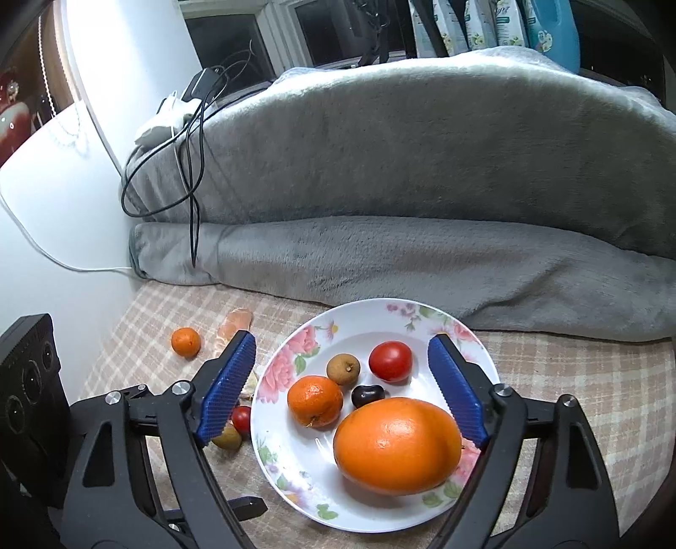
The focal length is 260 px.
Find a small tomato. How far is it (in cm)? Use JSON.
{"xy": [242, 419], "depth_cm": 17.6}
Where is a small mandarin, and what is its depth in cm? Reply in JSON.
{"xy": [315, 400], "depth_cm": 15.6}
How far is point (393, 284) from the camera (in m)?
0.22
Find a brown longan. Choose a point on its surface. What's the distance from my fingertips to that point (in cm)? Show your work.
Where the fingertips would meet: at (341, 338), depth ≈ 12.9 cm
Brown longan: at (343, 368), depth ≈ 18.2 cm
Forward = object depth − fingertip depth = 18.2 − 12.9 = 5.3 cm
Right of the fingertips ≈ 0.2 cm
Down from the fingertips ≈ 3.9 cm
Straight-line distance = √(forward² + right² + down²) = √(5.3² + 0.2² + 3.9²) = 6.6 cm
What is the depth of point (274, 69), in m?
0.73
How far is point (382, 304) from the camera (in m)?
0.21
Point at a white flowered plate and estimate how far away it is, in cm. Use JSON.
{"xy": [380, 315], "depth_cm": 20.7}
